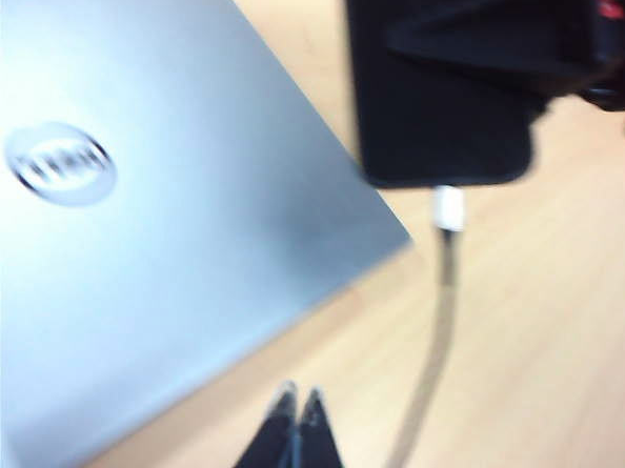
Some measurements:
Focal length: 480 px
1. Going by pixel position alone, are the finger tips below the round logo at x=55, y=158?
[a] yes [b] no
a
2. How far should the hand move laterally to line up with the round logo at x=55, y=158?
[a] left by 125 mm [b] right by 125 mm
a
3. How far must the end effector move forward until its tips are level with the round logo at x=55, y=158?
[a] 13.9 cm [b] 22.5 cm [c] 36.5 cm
a
